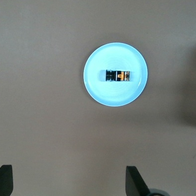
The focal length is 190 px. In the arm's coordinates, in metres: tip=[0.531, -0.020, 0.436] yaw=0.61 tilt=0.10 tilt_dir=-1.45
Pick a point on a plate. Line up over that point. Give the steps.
Plate: pixel (94, 89)
Going straight down, the gripper lands at: (84, 98)
Error right in the image ≈ 0.029 m
Error up in the image ≈ 0.027 m
Image right, in the arm's axes = (cos(yaw), sin(yaw)) = (cos(0.61), sin(0.61)) = (0.820, 0.573)
Image up, in the arm's axes = (-sin(yaw), cos(yaw)) = (-0.573, 0.820)
Move = error right · image right + error up · image up = 0.029 · (0.820, 0.573) + 0.027 · (-0.573, 0.820) = (0.008, 0.039) m
Target = tip + move = (0.531, -0.020) + (0.008, 0.039) = (0.539, 0.019) m
Length of the move = √(0.008² + 0.039²) = 0.040 m
Lined up already (within 0.02 m)? 0.040 ≥ 0.02, so no
